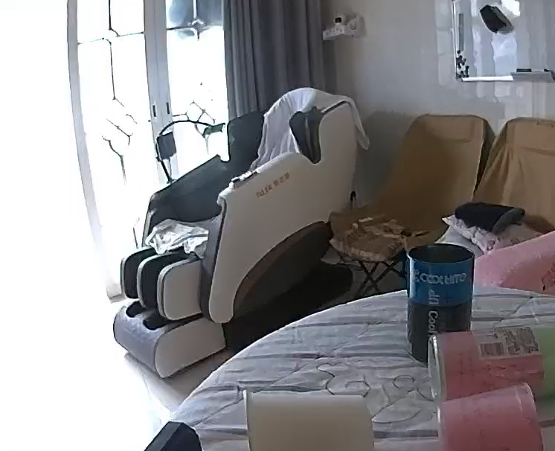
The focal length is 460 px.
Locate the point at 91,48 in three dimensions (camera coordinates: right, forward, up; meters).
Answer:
(-1.189, 2.517, 1.099)

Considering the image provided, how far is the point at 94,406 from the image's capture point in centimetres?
172.5

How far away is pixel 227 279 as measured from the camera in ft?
5.899

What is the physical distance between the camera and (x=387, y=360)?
0.438m

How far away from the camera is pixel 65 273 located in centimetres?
268.6

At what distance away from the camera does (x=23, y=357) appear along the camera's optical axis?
2.238 m

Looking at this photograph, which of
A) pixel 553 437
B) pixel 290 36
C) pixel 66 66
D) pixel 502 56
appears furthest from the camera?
pixel 290 36

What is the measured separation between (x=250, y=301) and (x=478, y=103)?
4.374 ft

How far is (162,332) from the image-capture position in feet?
5.738

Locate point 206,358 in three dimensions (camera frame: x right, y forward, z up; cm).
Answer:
(-31.7, 188.5, -54.8)

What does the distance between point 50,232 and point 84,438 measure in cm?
147.8

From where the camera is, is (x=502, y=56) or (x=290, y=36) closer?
(x=502, y=56)

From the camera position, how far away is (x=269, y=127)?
240.0 cm

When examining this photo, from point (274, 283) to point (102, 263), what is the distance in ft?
4.448

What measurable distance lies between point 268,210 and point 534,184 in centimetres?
105.3

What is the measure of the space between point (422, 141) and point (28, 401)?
7.441ft

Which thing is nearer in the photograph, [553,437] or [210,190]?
[553,437]

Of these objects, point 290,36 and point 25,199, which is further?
point 290,36

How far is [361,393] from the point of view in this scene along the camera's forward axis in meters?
0.391

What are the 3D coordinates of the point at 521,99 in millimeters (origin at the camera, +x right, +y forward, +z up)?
(966, 1655, 557)

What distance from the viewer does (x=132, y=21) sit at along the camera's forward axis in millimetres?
2591

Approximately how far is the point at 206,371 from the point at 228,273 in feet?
1.371

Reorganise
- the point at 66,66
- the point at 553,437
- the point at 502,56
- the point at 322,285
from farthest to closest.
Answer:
the point at 66,66 → the point at 322,285 → the point at 502,56 → the point at 553,437
